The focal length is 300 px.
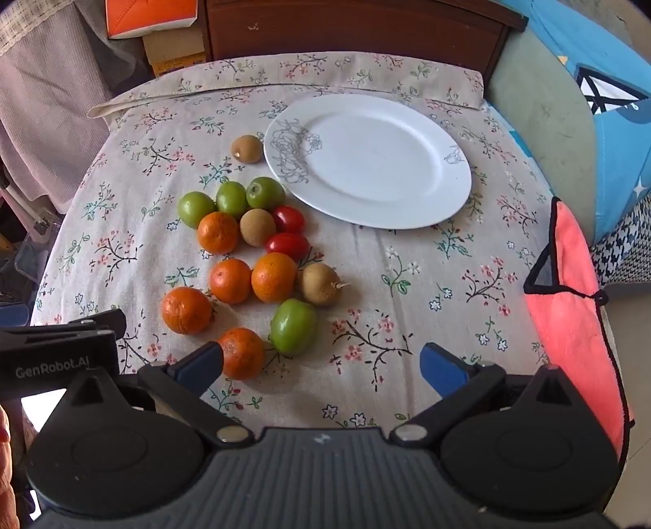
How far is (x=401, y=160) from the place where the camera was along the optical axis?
282mm

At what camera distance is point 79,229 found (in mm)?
230

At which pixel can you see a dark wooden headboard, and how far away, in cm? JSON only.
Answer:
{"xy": [357, 29], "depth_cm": 31.6}

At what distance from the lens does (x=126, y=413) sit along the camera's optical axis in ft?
0.180

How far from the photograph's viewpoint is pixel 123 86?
1.345 feet

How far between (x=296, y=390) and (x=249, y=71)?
15.07 inches

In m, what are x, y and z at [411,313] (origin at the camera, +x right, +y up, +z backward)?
(0.065, -0.028, -0.210)

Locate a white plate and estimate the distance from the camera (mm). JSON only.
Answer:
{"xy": [366, 162], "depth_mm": 275}

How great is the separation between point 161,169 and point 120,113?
202 mm

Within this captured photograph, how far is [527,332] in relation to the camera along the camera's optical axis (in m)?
0.209

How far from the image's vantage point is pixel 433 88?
0.362m

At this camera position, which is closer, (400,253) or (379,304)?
(379,304)

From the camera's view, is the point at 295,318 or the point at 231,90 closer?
the point at 295,318

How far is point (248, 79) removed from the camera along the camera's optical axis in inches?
13.31

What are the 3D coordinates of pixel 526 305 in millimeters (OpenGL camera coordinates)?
(180, -28, -220)

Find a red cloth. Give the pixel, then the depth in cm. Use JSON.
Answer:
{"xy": [570, 309], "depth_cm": 19.3}

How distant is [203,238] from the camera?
207mm

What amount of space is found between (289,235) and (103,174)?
0.242m

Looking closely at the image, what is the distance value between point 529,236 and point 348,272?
0.672ft

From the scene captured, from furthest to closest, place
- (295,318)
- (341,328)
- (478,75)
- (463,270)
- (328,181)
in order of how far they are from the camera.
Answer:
(478,75) → (328,181) → (463,270) → (341,328) → (295,318)
